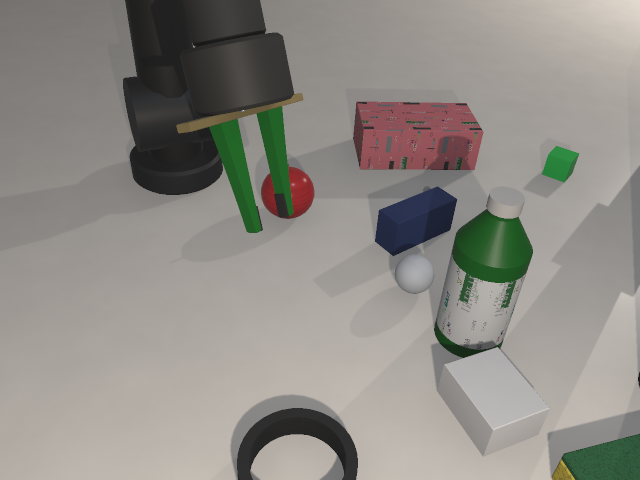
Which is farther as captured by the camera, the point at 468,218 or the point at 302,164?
the point at 302,164

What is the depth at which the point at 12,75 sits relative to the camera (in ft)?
3.489

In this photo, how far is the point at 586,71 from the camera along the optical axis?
3.955ft

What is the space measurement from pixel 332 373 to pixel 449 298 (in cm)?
13.1

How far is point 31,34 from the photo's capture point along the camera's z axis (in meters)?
1.230

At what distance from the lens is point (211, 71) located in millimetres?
398

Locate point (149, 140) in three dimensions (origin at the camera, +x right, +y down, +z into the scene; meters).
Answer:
(-0.212, -0.124, 0.737)

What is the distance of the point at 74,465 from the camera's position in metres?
0.474

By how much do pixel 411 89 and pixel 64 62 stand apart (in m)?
0.656

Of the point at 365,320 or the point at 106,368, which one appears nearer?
the point at 106,368

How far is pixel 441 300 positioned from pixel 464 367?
81 mm

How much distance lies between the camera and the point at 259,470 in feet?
1.568

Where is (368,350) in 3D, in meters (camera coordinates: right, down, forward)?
(0.048, 0.109, 0.585)

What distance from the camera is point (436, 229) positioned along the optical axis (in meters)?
0.728

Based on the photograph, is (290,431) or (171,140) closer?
(290,431)

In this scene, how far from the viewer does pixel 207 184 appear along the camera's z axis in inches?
31.32

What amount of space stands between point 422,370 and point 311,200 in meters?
0.265
